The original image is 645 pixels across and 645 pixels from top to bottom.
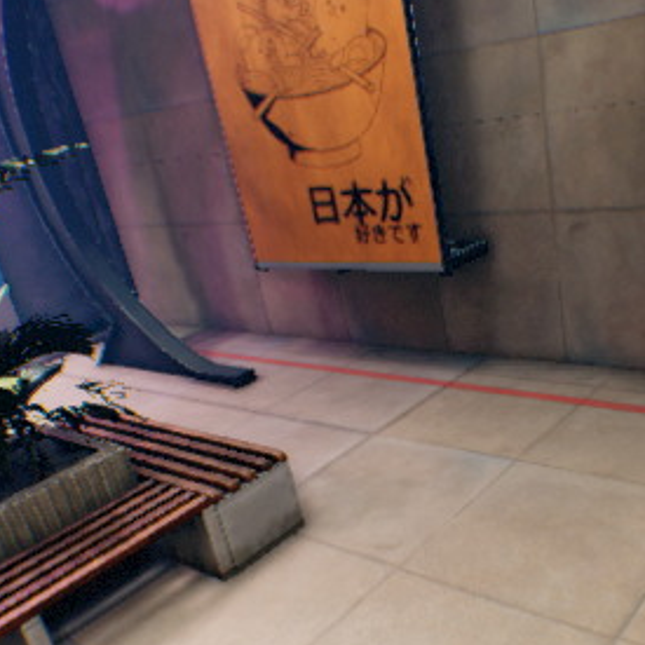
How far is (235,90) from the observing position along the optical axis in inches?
320

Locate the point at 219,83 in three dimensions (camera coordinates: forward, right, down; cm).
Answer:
(827, -98, -239)

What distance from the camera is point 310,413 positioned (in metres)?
7.50

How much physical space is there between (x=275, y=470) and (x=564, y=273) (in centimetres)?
355

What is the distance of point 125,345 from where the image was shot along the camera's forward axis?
33.6ft

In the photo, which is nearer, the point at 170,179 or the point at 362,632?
the point at 362,632

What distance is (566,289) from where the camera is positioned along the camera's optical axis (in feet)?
23.3

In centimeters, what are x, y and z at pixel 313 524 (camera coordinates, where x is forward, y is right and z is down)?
(545, -5, 150)

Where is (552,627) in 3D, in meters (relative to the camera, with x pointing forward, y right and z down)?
(3.81, 1.26, 1.67)

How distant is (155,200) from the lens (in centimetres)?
1133

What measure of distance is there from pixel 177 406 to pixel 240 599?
399 cm

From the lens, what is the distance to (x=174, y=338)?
9663 mm

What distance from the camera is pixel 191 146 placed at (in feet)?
34.0

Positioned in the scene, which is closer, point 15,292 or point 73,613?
point 73,613

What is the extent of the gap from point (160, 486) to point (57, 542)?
28.2 inches

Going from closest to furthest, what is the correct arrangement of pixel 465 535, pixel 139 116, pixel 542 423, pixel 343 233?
1. pixel 465 535
2. pixel 542 423
3. pixel 343 233
4. pixel 139 116

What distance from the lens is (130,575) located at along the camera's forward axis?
534cm

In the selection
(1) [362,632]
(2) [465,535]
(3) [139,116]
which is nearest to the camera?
(1) [362,632]

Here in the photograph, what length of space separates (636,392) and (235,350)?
5447 millimetres

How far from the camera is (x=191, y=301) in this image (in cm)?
1162

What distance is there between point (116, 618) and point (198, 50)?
6953mm

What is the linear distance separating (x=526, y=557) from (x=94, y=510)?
2858mm
